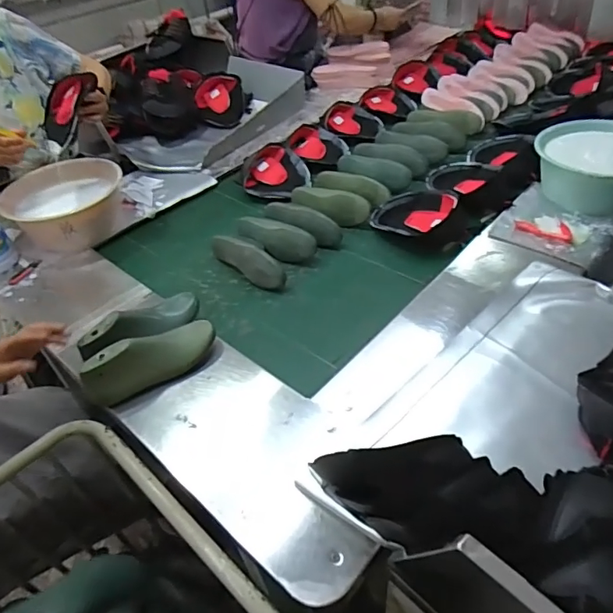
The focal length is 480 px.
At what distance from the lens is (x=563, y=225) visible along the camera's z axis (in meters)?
1.12

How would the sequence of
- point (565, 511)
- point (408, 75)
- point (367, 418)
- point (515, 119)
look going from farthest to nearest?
1. point (408, 75)
2. point (515, 119)
3. point (367, 418)
4. point (565, 511)

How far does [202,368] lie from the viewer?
0.93 m

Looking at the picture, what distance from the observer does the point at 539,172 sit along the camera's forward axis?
1.29 meters

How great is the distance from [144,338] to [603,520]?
72.4 centimetres

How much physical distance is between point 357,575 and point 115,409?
0.51 metres

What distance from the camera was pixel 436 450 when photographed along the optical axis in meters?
0.58

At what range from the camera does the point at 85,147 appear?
151.8 cm

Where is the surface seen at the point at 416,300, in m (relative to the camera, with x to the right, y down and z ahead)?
(0.229, -0.012, 1.013)

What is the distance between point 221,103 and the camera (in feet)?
5.80

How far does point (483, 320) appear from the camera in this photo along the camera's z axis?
954mm

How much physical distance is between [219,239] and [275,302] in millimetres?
229

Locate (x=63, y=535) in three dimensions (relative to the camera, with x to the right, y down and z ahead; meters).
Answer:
(-0.492, 0.463, 0.979)

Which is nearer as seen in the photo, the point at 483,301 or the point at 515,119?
the point at 483,301

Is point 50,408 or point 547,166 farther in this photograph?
point 547,166

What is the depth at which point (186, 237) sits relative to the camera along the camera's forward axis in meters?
1.33

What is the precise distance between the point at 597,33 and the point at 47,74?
6.839 feet

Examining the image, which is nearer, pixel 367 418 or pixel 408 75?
pixel 367 418

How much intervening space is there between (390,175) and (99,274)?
82.5cm

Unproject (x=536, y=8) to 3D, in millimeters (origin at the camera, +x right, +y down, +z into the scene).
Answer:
(992, -1288, 2088)

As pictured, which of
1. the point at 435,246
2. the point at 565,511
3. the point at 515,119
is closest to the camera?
the point at 565,511

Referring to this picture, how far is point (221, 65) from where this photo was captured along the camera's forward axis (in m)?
1.89

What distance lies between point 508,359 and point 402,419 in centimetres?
23.1
